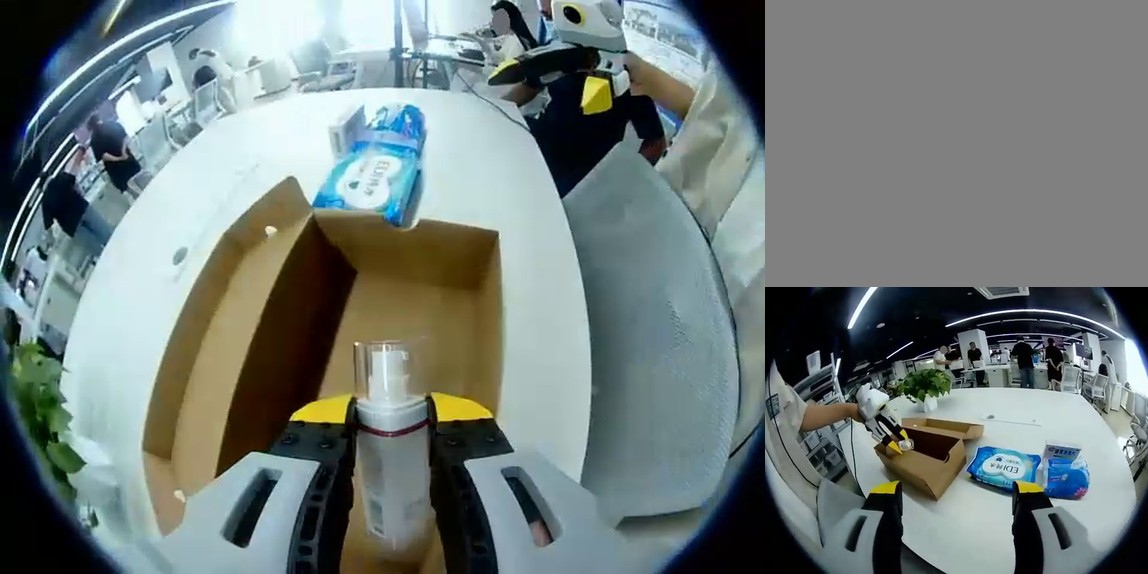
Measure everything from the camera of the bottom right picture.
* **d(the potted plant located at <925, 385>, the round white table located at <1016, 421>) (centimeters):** 56.0
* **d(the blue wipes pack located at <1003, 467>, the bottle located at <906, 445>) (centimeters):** 25.6
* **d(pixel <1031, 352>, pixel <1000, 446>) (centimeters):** 256.6
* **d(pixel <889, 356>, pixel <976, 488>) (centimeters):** 647.2
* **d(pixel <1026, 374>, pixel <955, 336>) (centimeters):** 429.7
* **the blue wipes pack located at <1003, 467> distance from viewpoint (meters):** 0.286
